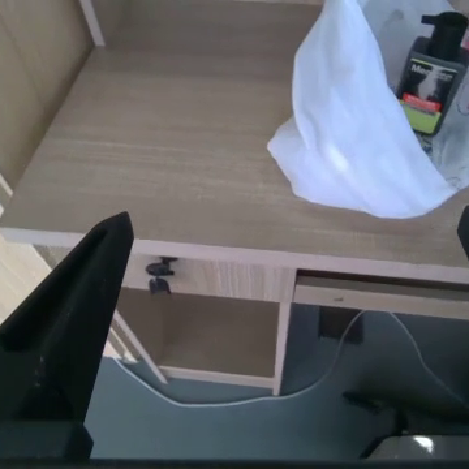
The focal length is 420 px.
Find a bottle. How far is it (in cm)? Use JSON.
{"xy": [438, 63], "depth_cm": 42.6}
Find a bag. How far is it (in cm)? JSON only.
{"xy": [356, 162], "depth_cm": 39.4}
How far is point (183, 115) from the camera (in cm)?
52.3
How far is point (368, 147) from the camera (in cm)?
38.6
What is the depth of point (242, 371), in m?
0.910
